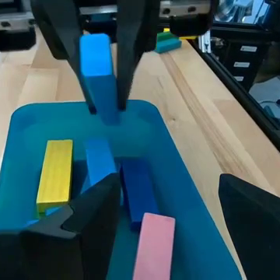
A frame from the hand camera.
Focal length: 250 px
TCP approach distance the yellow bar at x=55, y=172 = 8.2 centimeters.
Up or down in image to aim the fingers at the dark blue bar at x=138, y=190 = Down.
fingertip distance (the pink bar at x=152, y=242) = 8.1 centimeters.
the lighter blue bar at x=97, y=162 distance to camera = 21.1 centimeters.
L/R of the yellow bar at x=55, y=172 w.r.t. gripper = Left.
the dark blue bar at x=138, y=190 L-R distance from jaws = 1.3 centimeters to the left.
